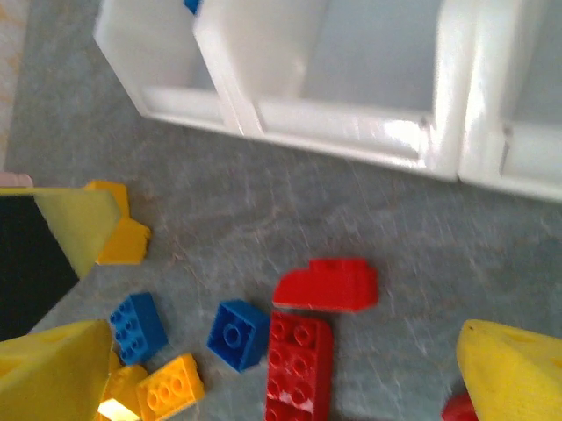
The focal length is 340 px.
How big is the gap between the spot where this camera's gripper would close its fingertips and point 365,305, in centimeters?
8.8

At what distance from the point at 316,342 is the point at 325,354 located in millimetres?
12

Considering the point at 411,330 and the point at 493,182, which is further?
the point at 411,330

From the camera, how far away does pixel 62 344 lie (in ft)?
0.246

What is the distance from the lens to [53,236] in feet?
0.405

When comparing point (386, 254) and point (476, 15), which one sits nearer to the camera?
point (476, 15)

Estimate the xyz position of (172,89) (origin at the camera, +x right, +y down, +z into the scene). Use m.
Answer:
(-0.077, -0.081, 0.234)

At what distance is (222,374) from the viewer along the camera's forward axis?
23.9 cm

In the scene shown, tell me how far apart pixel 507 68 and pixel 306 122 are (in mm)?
89

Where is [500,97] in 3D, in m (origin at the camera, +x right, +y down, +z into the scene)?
(0.071, -0.036, 0.112)

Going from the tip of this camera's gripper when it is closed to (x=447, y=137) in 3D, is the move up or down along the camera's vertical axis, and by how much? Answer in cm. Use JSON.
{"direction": "up", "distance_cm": 6.2}

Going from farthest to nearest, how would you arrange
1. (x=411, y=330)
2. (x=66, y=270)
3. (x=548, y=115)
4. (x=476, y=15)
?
1. (x=411, y=330)
2. (x=548, y=115)
3. (x=66, y=270)
4. (x=476, y=15)

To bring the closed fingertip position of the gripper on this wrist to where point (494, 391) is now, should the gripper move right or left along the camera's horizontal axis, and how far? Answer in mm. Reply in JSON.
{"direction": "right", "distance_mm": 48}

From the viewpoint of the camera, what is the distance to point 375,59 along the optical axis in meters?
0.198

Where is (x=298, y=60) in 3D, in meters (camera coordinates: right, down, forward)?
(0.008, -0.092, 0.214)

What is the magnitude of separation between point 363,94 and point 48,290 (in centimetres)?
18.0

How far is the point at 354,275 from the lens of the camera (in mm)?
163

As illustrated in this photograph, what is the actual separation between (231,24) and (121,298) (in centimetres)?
26.3

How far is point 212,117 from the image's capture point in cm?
22.1

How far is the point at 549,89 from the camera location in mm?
150

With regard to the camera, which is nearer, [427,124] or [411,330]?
[427,124]

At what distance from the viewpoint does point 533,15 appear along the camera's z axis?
0.463ft

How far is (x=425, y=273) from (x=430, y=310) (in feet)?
0.059

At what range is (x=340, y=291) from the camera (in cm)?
16.4

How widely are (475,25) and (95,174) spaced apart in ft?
1.238

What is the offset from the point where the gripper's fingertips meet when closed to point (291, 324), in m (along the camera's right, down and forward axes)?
(0.004, 0.031, 0.099)

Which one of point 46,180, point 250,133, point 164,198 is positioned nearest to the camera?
point 250,133
